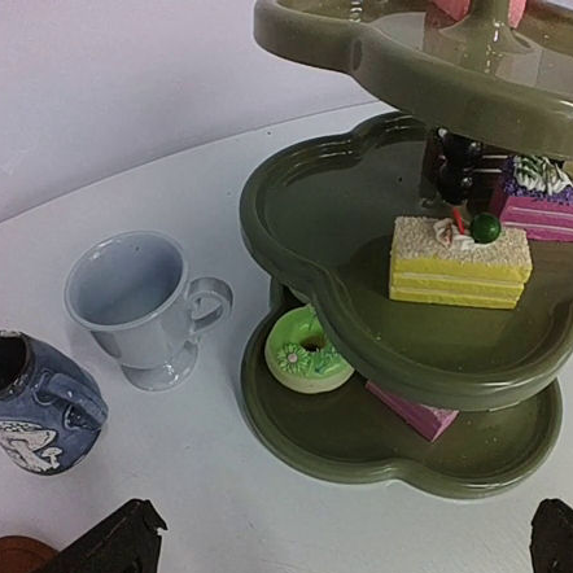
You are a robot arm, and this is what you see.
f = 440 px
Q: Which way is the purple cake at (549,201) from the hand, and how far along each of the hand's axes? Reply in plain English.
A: I'd say 4.5 inches right, 1.7 inches up and 6.8 inches forward.
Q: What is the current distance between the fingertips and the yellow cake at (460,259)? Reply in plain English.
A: About 5.2 inches.
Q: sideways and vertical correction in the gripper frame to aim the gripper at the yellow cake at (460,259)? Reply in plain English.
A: To center the yellow cake at (460,259) on the tool axis, the gripper moves 2.0 inches right and 0.9 inches up.
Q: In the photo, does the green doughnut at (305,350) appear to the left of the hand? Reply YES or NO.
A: YES
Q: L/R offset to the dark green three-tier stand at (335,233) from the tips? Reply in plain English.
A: Close to 0.3 inches left.
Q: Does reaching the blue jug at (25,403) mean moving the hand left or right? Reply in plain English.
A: I'm going with left.
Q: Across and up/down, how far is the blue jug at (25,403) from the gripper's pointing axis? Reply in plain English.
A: To line the gripper up with the blue jug at (25,403) in its own frame, it should move 7.8 inches left and 2.4 inches down.
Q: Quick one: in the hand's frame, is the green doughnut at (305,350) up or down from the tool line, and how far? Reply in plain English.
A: In the gripper's own frame, the vertical correction needed to align with the green doughnut at (305,350) is 2.9 inches down.
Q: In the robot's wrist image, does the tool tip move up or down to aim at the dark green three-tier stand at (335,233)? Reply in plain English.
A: Up.
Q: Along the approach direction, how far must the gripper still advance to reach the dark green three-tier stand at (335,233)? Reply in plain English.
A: About 6.9 inches.
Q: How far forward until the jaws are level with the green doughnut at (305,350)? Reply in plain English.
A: Approx. 8.1 inches.
